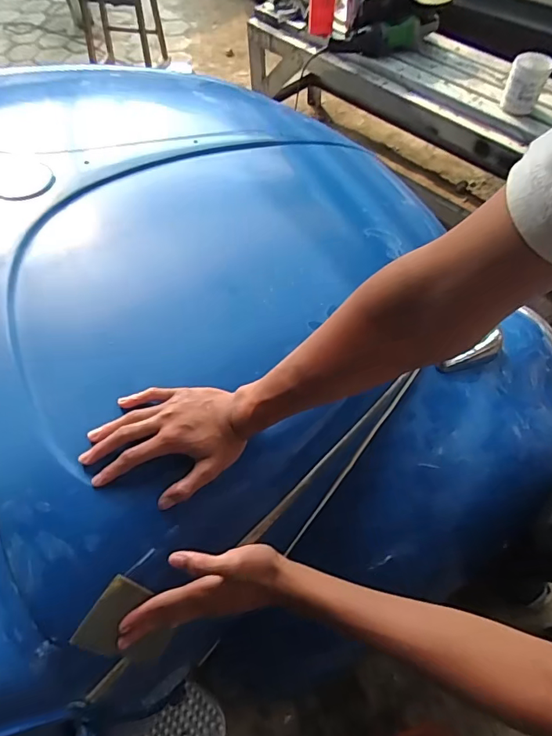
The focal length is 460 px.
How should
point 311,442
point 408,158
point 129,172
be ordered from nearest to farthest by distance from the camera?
1. point 311,442
2. point 129,172
3. point 408,158

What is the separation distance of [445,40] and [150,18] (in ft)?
4.695

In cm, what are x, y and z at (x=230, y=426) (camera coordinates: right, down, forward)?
(-4.8, 6.2, 48.4)

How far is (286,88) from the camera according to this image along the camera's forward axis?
2.062m

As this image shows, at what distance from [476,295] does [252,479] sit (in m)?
0.378

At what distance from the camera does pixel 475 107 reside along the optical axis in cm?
147.0

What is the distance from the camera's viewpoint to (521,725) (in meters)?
0.338

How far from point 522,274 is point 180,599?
0.401 m

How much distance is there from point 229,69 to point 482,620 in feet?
9.298

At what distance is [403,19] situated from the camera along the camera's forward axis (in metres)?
1.525

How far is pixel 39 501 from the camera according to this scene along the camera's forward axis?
0.448 meters

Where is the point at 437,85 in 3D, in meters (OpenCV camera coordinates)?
(0.528, -0.924, 1.528)

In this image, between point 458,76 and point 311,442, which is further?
point 458,76

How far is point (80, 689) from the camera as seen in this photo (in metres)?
0.442

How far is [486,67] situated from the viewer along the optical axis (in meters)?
1.540

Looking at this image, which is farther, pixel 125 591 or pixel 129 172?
pixel 129 172

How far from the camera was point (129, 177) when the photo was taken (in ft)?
2.301

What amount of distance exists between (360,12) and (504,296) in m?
1.739

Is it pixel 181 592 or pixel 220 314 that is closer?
pixel 181 592

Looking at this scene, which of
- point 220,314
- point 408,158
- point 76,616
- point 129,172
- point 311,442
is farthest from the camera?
point 408,158

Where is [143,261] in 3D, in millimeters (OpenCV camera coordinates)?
(-227, -181, 796)

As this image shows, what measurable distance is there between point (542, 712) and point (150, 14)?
108.65 inches

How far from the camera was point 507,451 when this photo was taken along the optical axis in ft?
2.320
